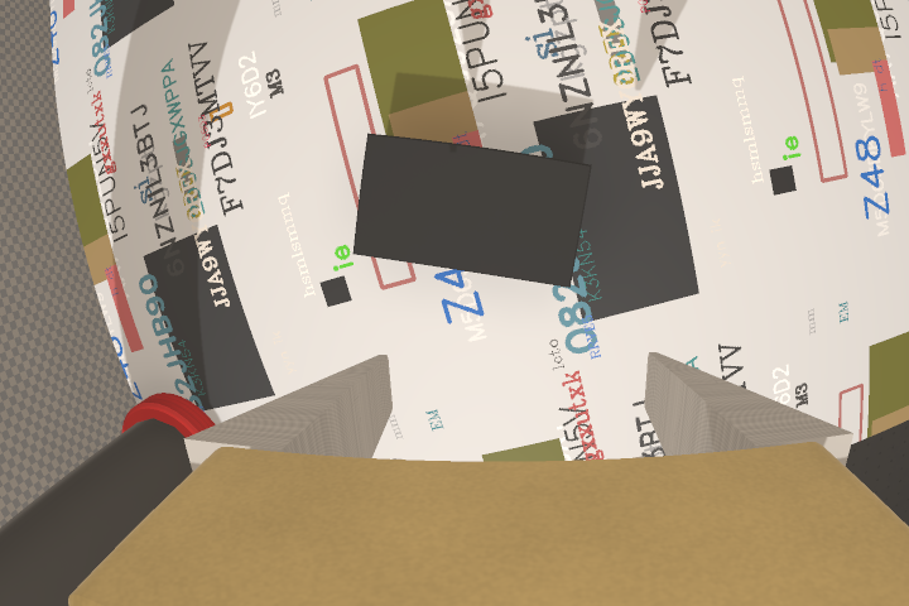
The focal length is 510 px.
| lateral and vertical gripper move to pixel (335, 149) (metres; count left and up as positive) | [0.096, 0.079] |
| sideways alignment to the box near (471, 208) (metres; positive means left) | 0.020 |
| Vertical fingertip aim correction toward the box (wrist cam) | up |
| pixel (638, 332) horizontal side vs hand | right |
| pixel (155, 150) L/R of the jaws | left |
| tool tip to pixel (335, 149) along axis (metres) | 0.122 |
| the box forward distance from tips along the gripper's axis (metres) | 0.083 |
